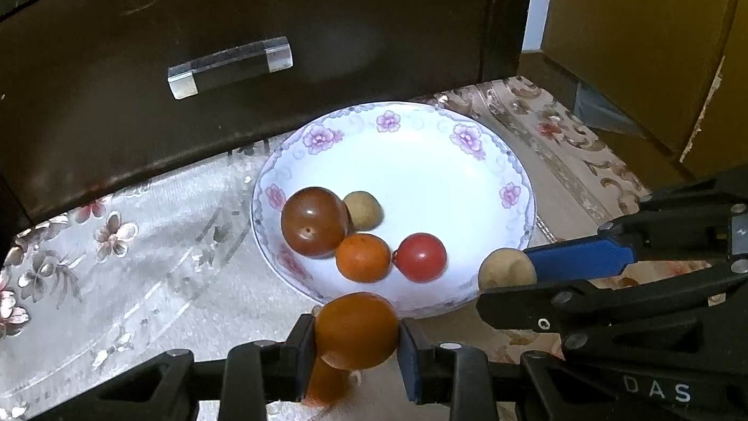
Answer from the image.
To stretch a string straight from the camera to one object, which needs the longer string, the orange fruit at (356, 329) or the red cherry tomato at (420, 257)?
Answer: the red cherry tomato
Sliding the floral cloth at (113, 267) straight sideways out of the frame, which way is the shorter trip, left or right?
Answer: left
